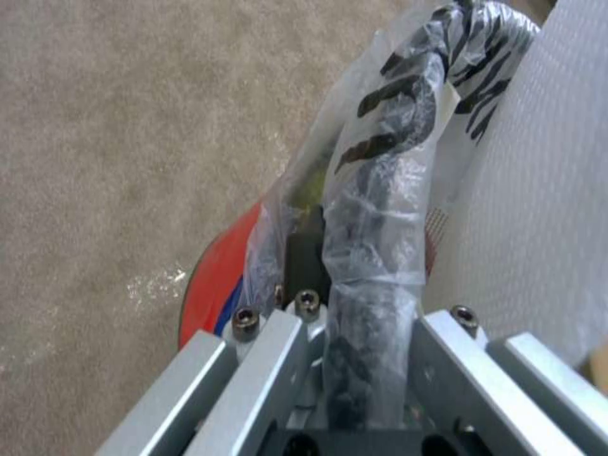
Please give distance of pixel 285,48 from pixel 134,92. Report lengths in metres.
approx. 0.317 metres

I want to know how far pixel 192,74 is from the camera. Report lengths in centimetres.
approx. 56.0 centimetres

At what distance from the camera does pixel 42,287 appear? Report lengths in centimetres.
approx. 36.7 centimetres

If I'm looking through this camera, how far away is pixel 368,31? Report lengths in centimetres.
approx. 81.5 centimetres

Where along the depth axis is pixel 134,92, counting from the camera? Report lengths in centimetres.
approx. 50.6 centimetres

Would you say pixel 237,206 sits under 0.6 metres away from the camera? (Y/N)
Y

